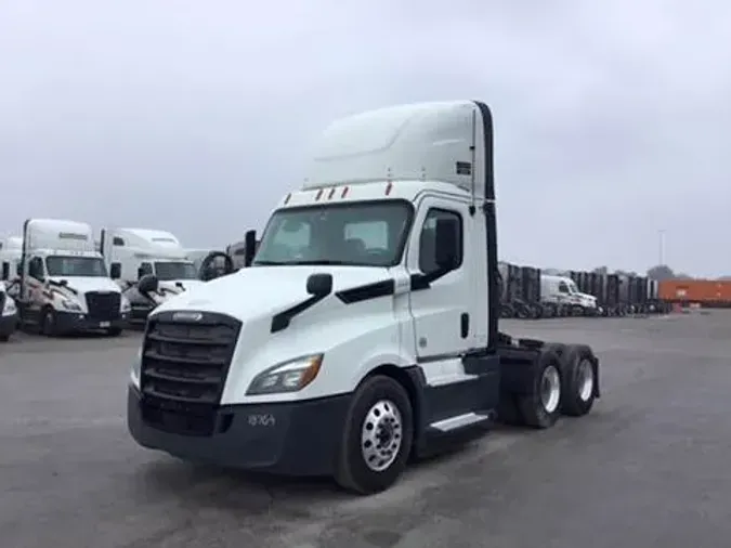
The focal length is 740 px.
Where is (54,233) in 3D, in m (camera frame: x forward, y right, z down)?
(23.72, -9.91, -1.30)

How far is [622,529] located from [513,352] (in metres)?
3.77

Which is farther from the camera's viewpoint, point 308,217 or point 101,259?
point 101,259

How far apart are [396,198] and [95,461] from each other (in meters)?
3.89

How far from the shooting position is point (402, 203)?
6.96m

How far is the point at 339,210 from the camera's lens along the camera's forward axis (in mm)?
7215

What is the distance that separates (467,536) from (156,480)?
290 cm

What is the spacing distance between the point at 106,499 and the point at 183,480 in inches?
28.6

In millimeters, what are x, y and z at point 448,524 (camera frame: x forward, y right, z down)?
(5469, 613, 1844)

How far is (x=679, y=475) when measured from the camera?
7.00 m

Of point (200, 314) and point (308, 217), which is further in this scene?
point (308, 217)

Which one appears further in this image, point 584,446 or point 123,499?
point 584,446

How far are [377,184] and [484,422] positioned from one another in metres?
2.96

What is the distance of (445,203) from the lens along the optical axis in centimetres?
731

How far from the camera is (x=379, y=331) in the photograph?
20.6ft

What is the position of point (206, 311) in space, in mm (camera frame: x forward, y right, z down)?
(5910, -1265, 297)

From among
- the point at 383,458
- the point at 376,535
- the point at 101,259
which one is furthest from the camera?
the point at 101,259

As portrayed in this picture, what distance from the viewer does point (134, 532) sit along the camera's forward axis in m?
5.23

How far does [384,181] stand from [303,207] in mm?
860

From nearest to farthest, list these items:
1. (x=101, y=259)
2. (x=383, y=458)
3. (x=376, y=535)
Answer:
(x=376, y=535), (x=383, y=458), (x=101, y=259)

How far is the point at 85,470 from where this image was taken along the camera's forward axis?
6949 mm

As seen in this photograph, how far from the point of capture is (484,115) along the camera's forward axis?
26.2 ft

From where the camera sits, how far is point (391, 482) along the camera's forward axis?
248 inches
